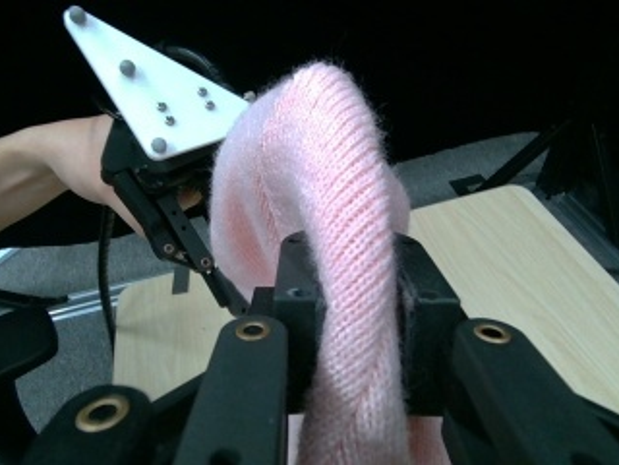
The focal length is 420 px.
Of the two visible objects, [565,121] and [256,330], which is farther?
[565,121]

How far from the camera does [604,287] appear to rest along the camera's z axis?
0.496m

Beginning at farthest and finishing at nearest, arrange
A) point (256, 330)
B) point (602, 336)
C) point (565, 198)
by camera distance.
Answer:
point (565, 198)
point (602, 336)
point (256, 330)

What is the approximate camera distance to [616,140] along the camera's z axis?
1.317 m

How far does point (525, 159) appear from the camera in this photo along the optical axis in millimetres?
1385

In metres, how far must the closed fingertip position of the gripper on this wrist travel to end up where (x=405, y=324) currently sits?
0.035

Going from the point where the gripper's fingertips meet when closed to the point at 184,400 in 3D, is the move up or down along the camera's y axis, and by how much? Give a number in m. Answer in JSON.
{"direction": "down", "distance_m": 0.020}

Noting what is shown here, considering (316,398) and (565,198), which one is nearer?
(316,398)

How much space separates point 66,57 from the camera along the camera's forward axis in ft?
2.921

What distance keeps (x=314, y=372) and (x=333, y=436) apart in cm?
1.2

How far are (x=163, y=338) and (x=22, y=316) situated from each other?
0.560ft

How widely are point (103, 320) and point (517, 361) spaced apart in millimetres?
1435

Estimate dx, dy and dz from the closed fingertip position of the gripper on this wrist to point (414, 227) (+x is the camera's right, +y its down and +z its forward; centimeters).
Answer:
(13.8, -1.3, 47.0)

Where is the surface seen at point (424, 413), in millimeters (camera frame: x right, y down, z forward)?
(23, 35, 82)

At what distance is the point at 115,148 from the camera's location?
0.220 meters

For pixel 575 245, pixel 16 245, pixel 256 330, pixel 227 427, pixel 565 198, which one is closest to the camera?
pixel 227 427

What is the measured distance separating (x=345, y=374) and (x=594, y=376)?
46.9 centimetres

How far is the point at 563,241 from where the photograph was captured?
1.787 feet

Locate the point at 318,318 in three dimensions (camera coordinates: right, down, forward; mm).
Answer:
(2, 16, 79)

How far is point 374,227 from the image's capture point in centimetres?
7.9

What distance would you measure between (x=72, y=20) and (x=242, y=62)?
902mm

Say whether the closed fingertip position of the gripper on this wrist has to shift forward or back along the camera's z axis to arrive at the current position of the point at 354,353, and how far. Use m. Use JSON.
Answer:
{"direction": "back", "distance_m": 0.036}

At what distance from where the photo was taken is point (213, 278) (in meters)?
0.238

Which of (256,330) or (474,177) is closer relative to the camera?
(256,330)

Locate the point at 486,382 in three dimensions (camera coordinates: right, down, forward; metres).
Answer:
(0.025, 0.022, 0.061)

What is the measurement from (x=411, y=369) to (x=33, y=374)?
1444mm

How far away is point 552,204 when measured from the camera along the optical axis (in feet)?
4.921
